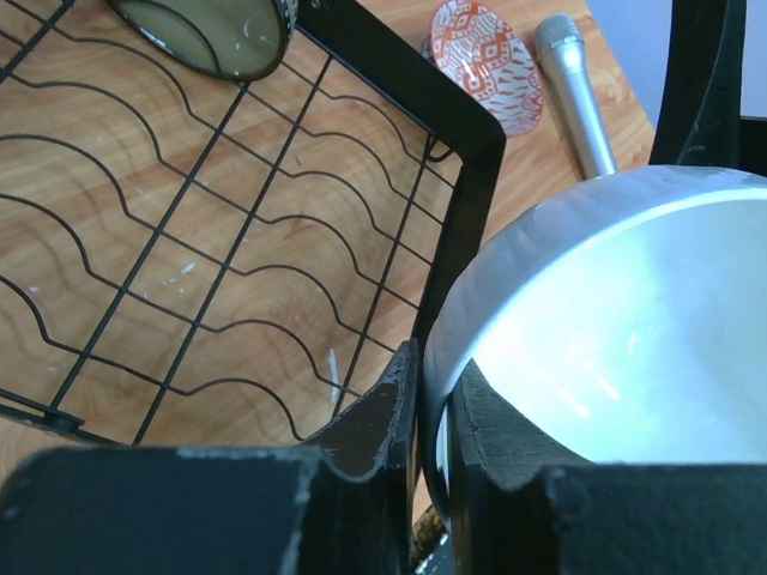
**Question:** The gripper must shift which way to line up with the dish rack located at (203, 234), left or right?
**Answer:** left

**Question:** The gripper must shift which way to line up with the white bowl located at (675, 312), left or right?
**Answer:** right

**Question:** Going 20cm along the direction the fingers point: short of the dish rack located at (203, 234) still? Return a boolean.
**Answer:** False

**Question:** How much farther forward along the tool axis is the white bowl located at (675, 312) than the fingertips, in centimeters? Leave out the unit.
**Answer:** 1.9

